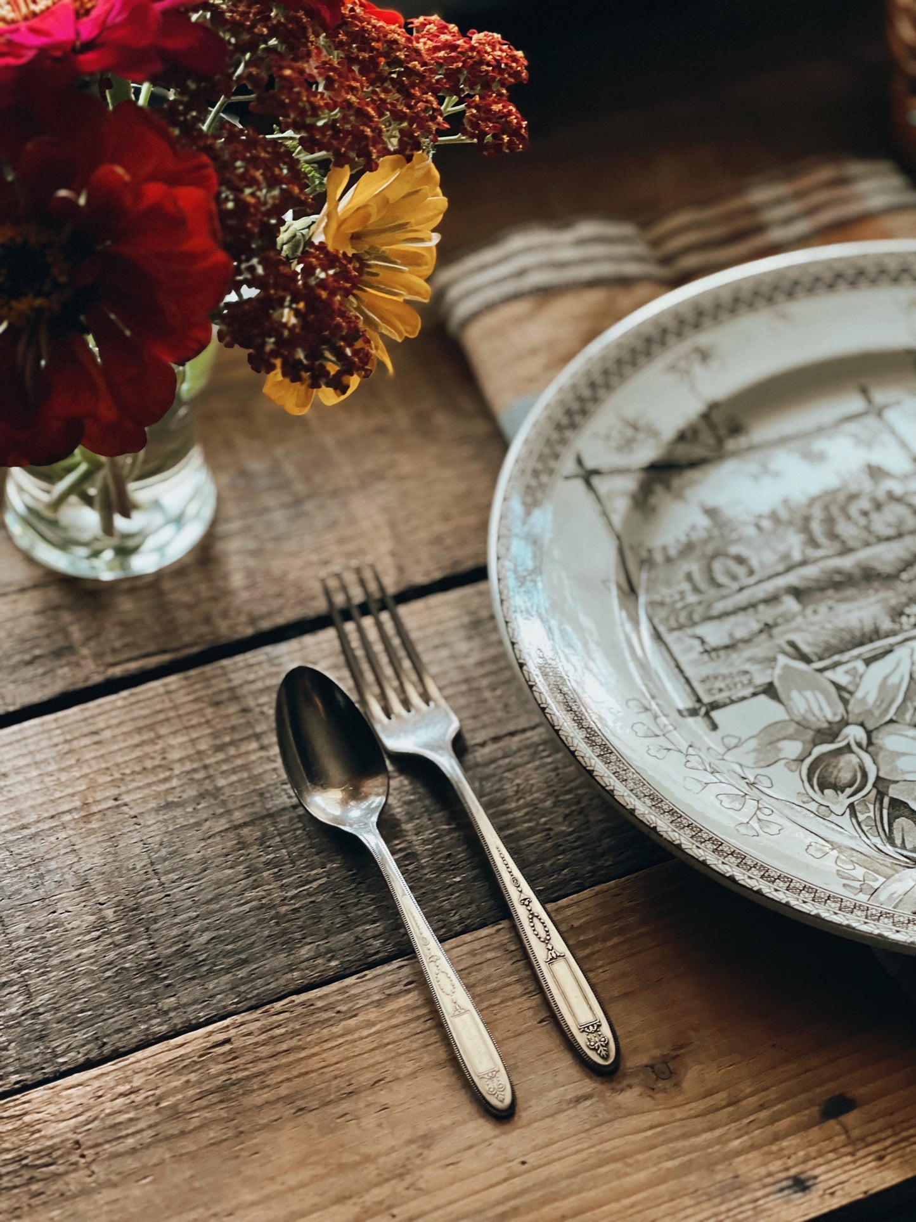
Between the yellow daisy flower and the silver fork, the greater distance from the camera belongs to the silver fork.
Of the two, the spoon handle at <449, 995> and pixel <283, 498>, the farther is pixel <283, 498>.
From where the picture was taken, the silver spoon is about 19 inches away.
